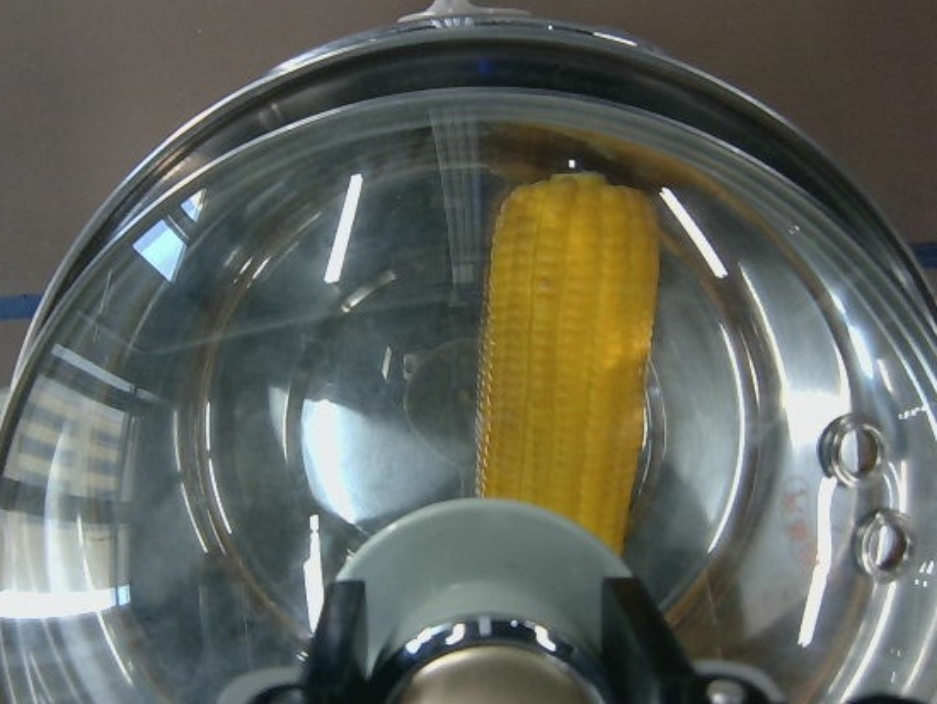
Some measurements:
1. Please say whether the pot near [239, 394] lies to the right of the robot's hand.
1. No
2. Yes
1
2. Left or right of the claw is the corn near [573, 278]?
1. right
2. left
1
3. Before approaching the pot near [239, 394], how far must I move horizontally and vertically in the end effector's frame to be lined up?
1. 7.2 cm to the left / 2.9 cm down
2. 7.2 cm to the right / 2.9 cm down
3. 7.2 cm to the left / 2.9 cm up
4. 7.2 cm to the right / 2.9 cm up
3
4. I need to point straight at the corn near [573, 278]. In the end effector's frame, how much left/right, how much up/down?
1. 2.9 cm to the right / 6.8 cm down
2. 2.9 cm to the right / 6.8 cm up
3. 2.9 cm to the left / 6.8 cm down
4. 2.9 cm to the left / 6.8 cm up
2
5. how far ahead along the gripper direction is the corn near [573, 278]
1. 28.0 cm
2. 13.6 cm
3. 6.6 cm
3
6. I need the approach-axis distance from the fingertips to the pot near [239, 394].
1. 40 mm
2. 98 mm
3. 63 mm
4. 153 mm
2
